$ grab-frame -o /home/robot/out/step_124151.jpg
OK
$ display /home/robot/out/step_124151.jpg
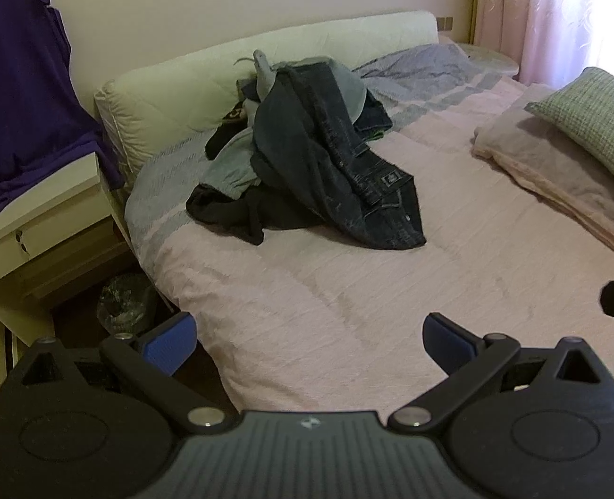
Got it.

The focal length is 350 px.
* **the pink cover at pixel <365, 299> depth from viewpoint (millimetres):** 648
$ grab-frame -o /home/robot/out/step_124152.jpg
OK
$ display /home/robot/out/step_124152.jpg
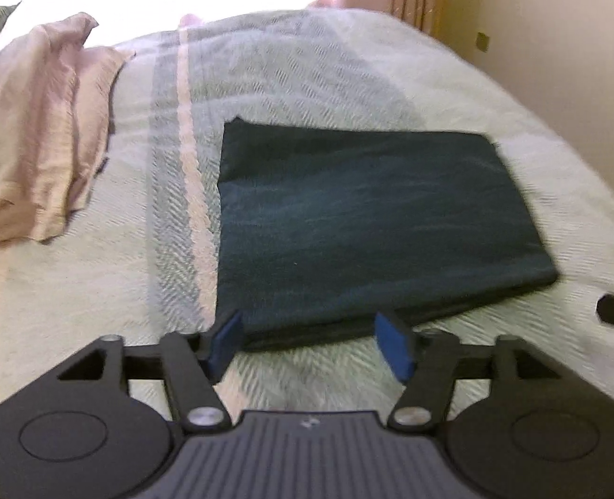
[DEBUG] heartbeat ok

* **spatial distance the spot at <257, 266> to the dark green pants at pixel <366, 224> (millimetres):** 113
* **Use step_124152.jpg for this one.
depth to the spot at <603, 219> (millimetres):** 333
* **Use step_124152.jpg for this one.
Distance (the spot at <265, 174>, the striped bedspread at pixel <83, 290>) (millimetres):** 239
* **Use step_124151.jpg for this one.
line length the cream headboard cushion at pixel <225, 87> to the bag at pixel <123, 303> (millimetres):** 842
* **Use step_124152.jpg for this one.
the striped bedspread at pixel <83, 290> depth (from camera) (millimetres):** 313
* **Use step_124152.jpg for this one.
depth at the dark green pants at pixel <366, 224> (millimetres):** 341
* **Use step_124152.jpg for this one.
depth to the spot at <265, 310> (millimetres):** 286
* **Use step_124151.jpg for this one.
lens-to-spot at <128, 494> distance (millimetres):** 40
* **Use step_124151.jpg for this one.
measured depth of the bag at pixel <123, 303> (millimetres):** 1159
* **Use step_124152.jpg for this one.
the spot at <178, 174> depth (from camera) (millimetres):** 408
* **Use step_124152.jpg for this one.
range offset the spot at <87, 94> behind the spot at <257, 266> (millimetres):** 132
